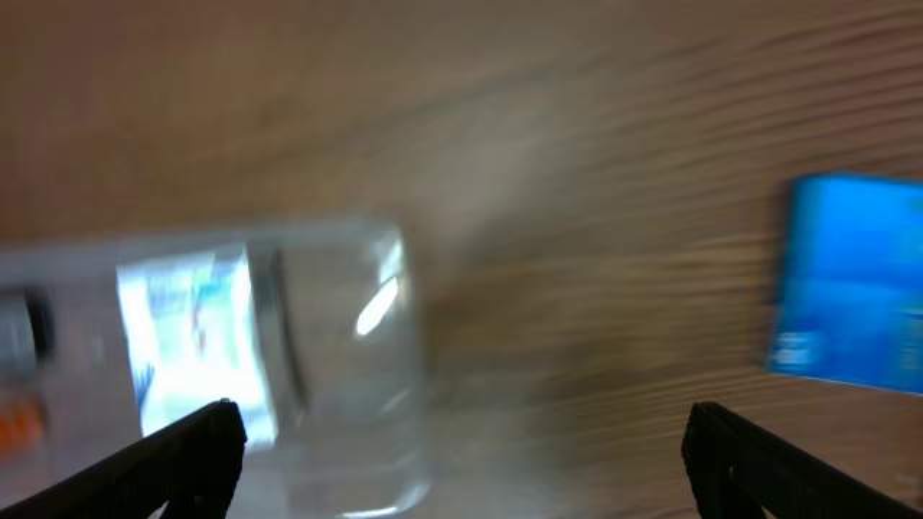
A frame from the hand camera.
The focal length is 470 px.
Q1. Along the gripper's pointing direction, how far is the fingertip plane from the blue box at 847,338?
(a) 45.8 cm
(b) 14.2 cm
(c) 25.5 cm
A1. b

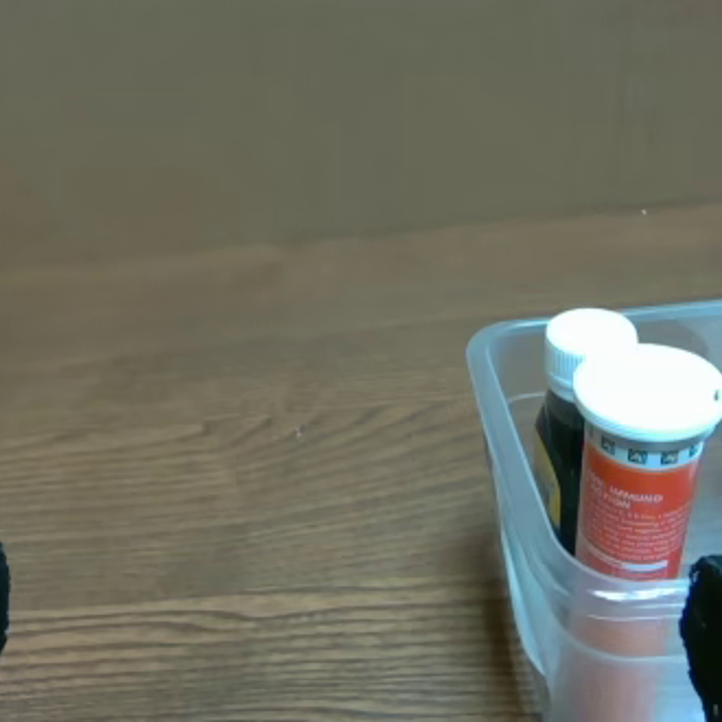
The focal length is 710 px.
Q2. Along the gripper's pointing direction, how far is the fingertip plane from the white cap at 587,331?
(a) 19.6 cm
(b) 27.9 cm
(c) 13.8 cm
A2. c

